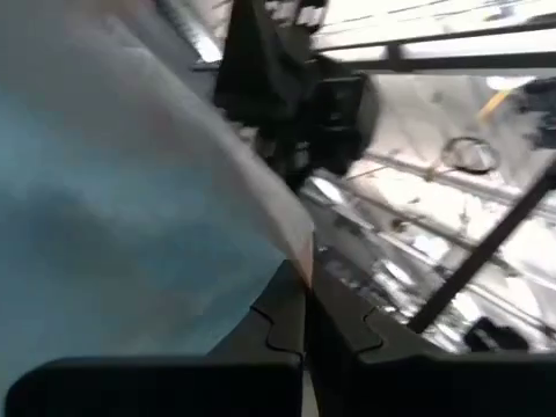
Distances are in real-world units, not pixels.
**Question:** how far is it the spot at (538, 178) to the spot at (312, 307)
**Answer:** approximately 0.835 m

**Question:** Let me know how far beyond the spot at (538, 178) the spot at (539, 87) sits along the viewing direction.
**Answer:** approximately 1.428 m

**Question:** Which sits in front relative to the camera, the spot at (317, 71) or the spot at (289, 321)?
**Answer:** the spot at (289, 321)

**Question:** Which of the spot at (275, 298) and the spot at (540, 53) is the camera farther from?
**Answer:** the spot at (540, 53)

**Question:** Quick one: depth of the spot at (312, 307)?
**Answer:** approximately 0.082 m

